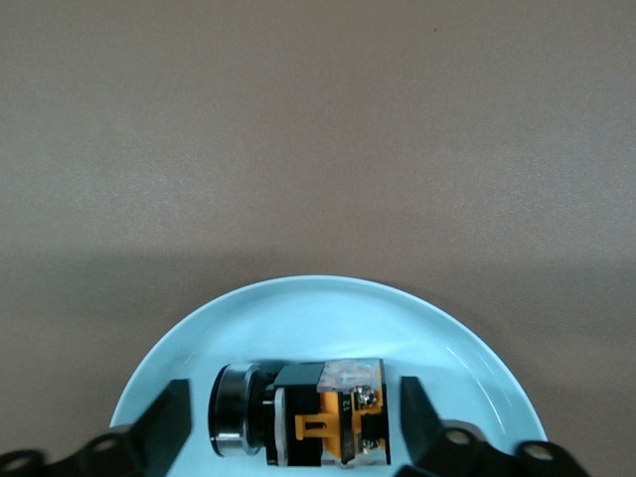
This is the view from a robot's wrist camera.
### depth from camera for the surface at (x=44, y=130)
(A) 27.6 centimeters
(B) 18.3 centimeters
B

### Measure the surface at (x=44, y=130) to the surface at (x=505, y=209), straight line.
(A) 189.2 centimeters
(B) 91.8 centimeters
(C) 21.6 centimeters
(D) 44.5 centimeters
C

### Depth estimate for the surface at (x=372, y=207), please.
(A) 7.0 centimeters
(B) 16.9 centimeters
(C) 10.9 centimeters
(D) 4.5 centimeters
B

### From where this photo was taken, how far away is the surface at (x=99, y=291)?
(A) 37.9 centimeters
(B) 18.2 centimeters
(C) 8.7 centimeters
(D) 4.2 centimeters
B

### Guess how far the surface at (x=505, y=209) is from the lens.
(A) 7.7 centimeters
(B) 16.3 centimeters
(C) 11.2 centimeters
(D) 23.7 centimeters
B

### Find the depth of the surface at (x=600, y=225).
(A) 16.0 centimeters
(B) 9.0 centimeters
A

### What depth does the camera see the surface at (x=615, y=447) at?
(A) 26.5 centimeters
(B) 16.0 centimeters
B

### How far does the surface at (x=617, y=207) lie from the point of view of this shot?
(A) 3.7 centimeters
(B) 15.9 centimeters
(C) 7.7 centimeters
B

